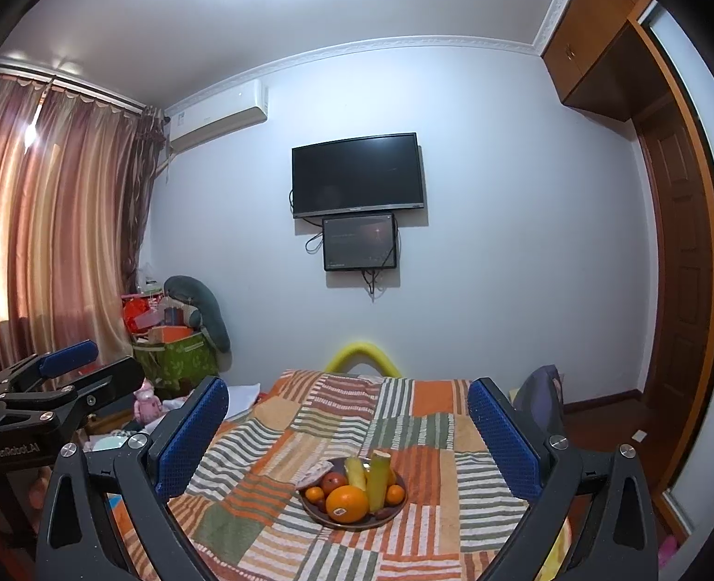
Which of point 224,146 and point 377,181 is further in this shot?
point 224,146

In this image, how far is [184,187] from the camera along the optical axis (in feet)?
5.857

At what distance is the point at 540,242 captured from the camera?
4.510 ft

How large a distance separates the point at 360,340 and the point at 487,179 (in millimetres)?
1172

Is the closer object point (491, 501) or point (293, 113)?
point (491, 501)

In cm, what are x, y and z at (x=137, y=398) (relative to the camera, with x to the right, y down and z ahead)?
(-89.0, 43.2, 85.4)

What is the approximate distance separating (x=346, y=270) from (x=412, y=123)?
95.6cm

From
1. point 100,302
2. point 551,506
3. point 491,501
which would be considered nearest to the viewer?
point 551,506

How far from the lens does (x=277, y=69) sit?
1.568 meters

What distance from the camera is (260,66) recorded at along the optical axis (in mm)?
1560

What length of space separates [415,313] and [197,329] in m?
1.363

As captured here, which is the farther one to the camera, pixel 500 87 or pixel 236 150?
pixel 236 150

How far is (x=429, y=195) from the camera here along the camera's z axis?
1.483m

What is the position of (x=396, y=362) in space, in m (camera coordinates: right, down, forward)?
(0.225, 0.410, 1.595)

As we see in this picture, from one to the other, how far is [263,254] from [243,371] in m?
0.801

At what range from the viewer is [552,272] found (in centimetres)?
137.3

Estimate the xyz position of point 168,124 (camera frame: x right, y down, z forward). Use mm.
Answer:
(-1598, -1454, 1766)

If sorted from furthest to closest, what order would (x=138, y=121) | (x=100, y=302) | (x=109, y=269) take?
(x=138, y=121), (x=109, y=269), (x=100, y=302)

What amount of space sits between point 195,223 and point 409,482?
2015mm

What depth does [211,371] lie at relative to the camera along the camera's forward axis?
5.594ft

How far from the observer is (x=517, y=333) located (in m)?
1.443

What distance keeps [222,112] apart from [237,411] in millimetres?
1836

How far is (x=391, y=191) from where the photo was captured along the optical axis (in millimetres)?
1454
